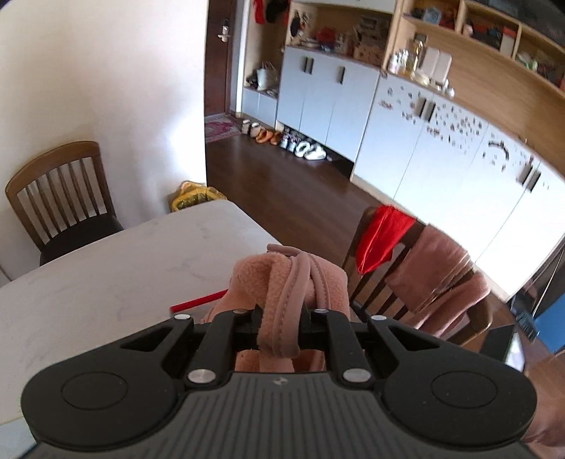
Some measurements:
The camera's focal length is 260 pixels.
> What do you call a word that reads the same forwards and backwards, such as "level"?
A palindrome
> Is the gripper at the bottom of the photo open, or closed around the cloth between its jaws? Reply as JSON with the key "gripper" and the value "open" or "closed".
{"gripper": "closed"}
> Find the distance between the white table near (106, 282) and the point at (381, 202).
It's about 2.04m.
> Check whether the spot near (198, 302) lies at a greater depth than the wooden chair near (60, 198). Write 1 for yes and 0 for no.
0
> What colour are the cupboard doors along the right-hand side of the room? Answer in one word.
White
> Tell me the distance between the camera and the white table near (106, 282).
Approximately 0.42m.
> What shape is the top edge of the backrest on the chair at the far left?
Curved, like an arch
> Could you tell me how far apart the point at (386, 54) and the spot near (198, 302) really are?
approx 1.98m
